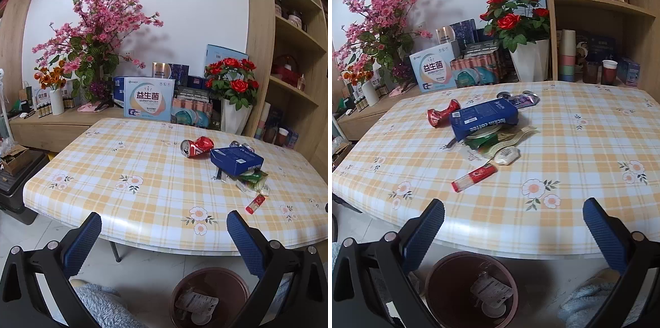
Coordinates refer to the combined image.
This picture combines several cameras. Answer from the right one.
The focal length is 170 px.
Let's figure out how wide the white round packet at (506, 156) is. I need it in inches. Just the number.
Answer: 1.4
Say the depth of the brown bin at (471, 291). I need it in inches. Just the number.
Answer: 18.9
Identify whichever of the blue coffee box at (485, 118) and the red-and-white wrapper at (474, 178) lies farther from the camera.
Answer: blue coffee box
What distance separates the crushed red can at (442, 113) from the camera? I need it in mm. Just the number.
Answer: 440
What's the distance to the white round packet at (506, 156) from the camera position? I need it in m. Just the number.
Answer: 0.330
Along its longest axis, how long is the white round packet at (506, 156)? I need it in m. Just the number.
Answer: 0.052
